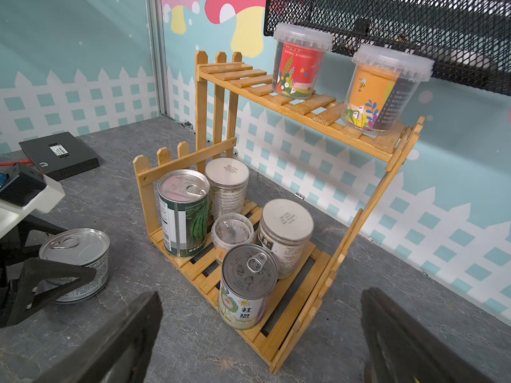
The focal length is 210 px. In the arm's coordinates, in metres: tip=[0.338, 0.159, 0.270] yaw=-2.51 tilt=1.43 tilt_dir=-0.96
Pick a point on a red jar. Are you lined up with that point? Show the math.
Red jar: at (299, 63)
Going straight down, the gripper lands: below the image
Error right in the image ≈ 0.029 m
Error up in the image ≈ 0.228 m
Image right, in the arm's axes = (cos(yaw), sin(yaw)) = (cos(-2.51), sin(-2.51)) = (-0.807, -0.590)
Image up, in the arm's axes = (-sin(yaw), cos(yaw)) = (0.590, -0.807)
Move = error right × image right + error up × image up = 0.029 × (-0.807, -0.590) + 0.228 × (0.590, -0.807) = (0.111, -0.201) m
Goal = tip + move = (0.338, 0.159) + (0.111, -0.201) = (0.449, -0.042) m
Length of the move = √(0.111² + (-0.201)²) = 0.230 m
Lined up (within 0.02 m)? 0.230 ≥ 0.02, so no
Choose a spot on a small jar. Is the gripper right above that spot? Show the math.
Small jar: at (232, 232)
Going straight down, the gripper lands: below the image
Error right in the image ≈ -0.019 m
Error up in the image ≈ 0.201 m
Image right, in the arm's axes = (cos(yaw), sin(yaw)) = (cos(-2.51), sin(-2.51)) = (-0.807, -0.590)
Image up, in the arm's axes = (-sin(yaw), cos(yaw)) = (0.590, -0.807)
Move = error right × image right + error up × image up = -0.019 × (-0.807, -0.590) + 0.201 × (0.590, -0.807) = (0.134, -0.151) m
Goal = tip + move = (0.338, 0.159) + (0.134, -0.151) = (0.472, 0.008) m
Length of the move = √(0.134² + (-0.151)²) = 0.202 m
Lined up (within 0.02 m)? 0.202 ≥ 0.02, so no
